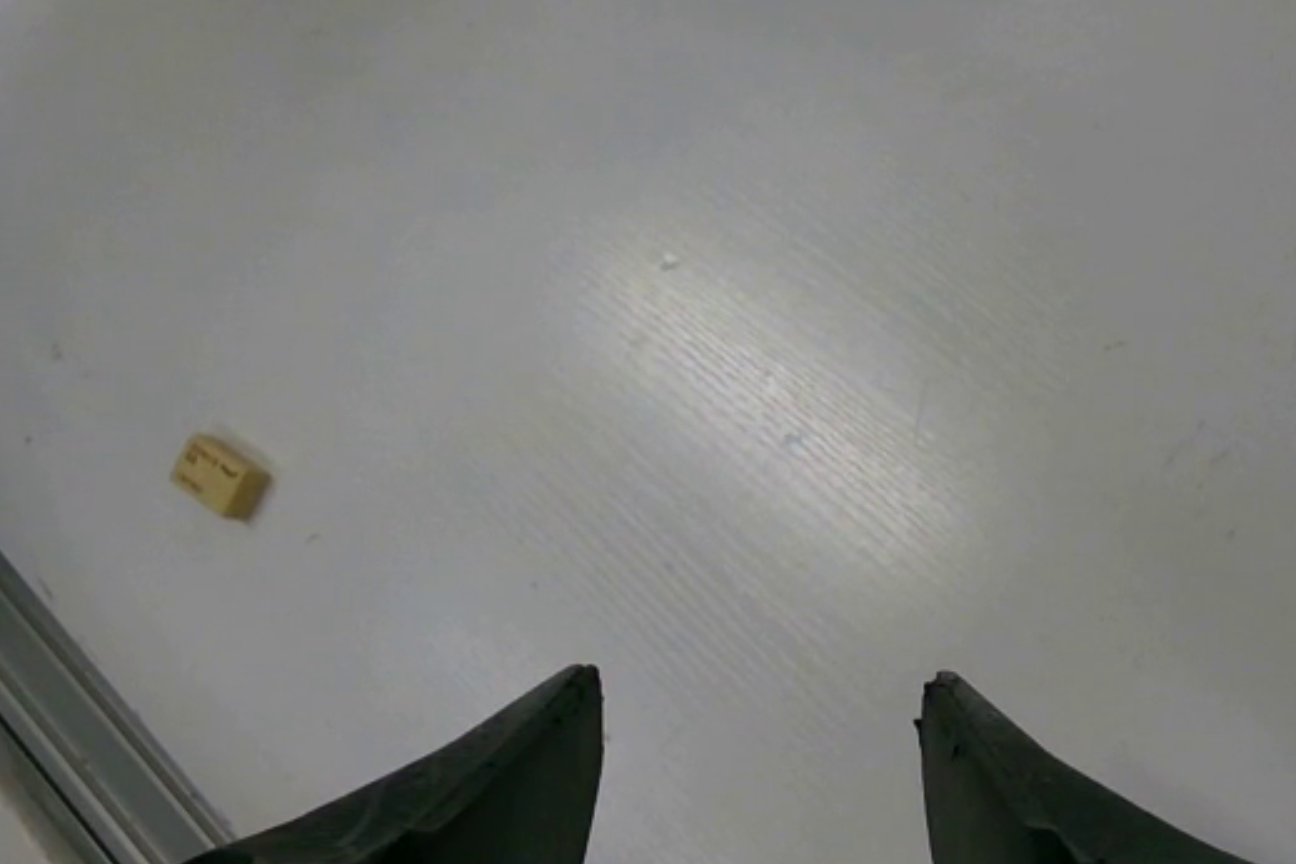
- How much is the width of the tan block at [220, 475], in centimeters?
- 2.5 centimeters
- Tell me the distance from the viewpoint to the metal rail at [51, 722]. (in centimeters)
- 40.9 centimeters
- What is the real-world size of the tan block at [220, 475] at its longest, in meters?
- 0.037 meters
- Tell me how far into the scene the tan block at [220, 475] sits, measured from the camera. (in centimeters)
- 37.8 centimeters
